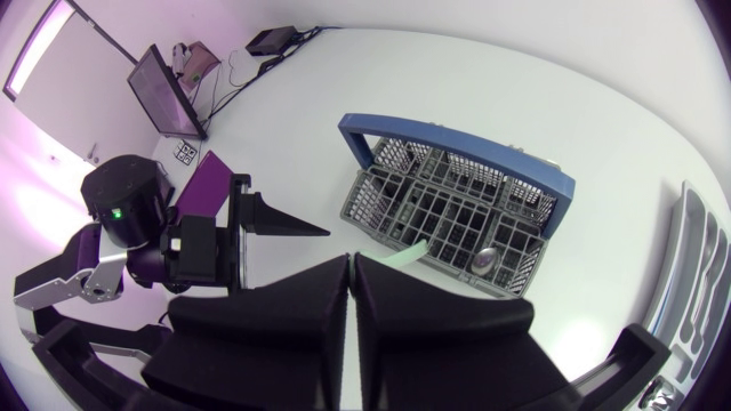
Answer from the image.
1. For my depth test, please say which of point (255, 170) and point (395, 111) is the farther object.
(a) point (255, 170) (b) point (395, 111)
a
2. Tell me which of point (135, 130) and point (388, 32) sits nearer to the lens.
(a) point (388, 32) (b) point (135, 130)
a
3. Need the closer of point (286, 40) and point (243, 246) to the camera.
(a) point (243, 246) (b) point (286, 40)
a
